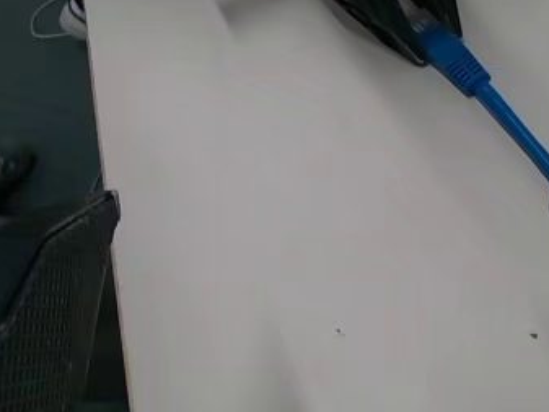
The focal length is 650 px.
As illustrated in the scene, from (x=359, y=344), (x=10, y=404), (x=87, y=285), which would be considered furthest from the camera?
(x=359, y=344)

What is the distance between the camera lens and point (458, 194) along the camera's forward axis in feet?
0.675

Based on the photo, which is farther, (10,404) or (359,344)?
(359,344)

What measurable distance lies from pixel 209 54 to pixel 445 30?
0.093m

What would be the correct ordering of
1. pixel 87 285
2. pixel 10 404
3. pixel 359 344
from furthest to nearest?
pixel 359 344 → pixel 87 285 → pixel 10 404

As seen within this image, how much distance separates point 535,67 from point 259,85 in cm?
10.1

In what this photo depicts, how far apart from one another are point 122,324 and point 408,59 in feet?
0.453

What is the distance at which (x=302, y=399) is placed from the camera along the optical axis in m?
0.183

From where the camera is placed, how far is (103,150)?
0.783ft

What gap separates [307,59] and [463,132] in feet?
0.221

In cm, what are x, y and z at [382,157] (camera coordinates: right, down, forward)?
(3.6, -1.7, 21.8)

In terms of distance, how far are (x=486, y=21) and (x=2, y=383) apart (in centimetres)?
22.6

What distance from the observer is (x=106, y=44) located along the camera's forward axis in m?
0.266

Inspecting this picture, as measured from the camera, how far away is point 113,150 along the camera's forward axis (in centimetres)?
23.7

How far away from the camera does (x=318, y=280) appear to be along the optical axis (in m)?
0.200

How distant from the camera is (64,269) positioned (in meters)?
0.079

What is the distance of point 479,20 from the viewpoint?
0.796 ft

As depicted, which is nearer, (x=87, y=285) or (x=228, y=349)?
(x=87, y=285)

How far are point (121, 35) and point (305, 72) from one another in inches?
3.31

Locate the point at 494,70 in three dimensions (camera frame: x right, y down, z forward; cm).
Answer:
(8.0, -4.9, 22.9)

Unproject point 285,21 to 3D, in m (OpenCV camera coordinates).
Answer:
(0.005, -0.076, 0.258)

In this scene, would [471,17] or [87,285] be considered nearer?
[87,285]

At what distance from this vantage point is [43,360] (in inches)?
2.82
